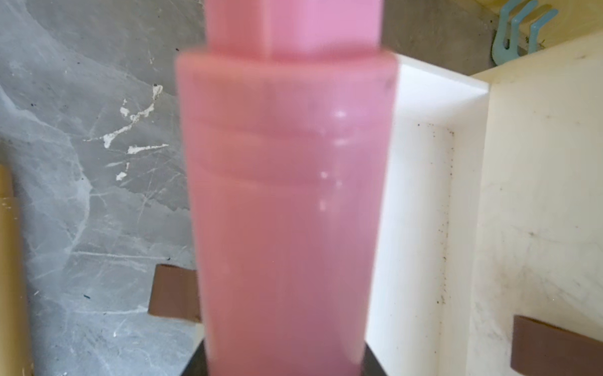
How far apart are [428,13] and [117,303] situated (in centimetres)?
40.8

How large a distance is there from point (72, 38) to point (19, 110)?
6.1cm

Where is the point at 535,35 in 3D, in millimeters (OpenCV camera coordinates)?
(305, -189, 453)

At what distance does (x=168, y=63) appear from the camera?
0.259 m

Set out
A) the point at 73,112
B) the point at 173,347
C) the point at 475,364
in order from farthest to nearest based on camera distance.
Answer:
the point at 173,347 > the point at 73,112 > the point at 475,364

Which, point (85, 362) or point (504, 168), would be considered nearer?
point (504, 168)

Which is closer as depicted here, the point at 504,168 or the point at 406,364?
the point at 504,168

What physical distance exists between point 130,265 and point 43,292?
5.7 centimetres

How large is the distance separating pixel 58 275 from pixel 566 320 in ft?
0.948

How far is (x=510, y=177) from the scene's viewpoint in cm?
17.4

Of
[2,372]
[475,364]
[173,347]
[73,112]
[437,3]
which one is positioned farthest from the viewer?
[437,3]

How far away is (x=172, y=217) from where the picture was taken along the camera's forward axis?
26.2 centimetres

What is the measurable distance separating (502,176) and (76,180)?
0.887ft

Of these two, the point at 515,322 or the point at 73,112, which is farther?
the point at 73,112

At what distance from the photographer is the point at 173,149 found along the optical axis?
262 millimetres

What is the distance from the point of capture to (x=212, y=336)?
0.238 ft

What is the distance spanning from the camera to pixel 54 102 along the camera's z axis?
0.740 feet

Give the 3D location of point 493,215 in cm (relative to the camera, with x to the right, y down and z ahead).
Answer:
(9.6, 1.3, 17.9)

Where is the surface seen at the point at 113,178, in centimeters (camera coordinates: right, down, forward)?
(-14.2, -0.7, 24.3)

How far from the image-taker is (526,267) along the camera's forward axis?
16.0 centimetres

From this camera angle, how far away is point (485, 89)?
0.193 metres

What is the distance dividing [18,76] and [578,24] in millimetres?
601

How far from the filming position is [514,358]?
150 mm
